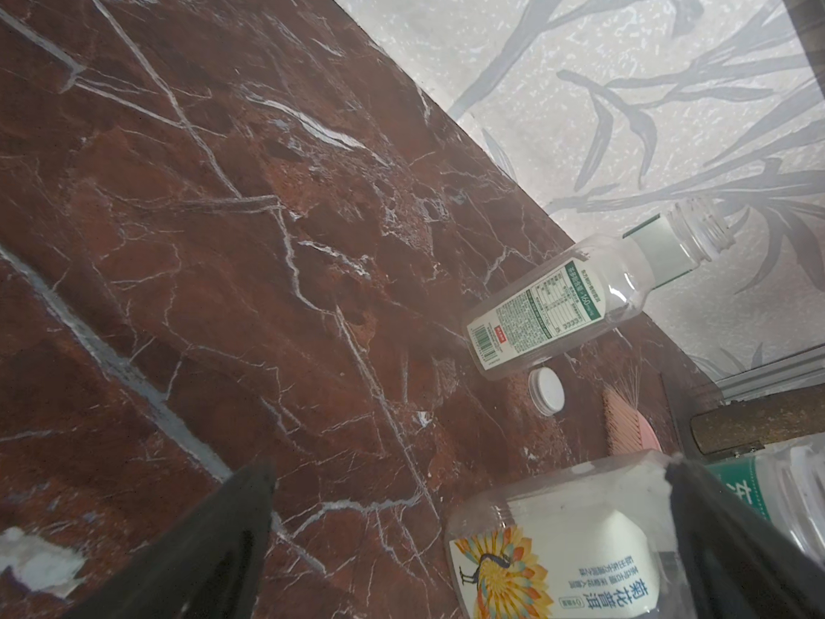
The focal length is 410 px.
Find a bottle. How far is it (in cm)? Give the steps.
Position in the image: (589, 290)
Edges: (472, 353), (720, 216)
Apparent size = √((720 − 472)² + (353 − 216)²) = 283 px
Physical size ≈ 19.7 cm
Depth = focal length × physical size ÷ apparent size = 410 × 19.7 ÷ 283 = 28.5 cm
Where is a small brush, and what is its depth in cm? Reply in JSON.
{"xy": [630, 431], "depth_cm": 46.1}
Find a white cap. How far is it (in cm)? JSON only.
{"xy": [545, 385], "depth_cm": 37.9}
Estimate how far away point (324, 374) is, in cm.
23.9
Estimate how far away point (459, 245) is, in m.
0.400
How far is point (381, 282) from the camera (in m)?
0.304
